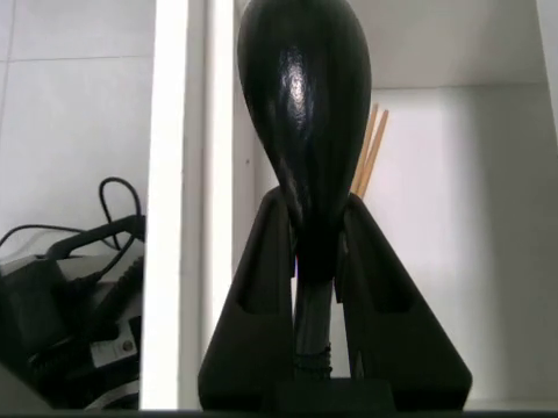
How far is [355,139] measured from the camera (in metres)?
0.098

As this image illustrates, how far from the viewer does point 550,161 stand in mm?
305

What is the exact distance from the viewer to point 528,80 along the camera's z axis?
1.024 feet

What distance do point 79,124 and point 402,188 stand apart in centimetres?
79.3

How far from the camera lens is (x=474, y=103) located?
1.049 ft

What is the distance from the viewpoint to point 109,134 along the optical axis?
2.746 feet

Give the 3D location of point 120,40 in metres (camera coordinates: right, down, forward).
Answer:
(-0.363, -0.385, 0.858)

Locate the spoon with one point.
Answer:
[305,105]

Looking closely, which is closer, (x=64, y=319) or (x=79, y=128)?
(x=64, y=319)

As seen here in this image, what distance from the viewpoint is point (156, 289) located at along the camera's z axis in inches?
6.32

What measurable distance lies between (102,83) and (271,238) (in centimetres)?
91.2

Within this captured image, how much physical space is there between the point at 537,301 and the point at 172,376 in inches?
11.40

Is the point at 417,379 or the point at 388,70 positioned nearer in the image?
the point at 417,379

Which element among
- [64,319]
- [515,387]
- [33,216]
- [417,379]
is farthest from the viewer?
[33,216]

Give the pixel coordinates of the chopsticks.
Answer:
(367, 151)

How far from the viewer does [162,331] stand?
158 mm

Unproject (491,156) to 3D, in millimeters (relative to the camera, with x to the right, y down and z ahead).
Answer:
(178, -44, 313)

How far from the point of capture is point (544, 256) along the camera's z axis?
0.300 m
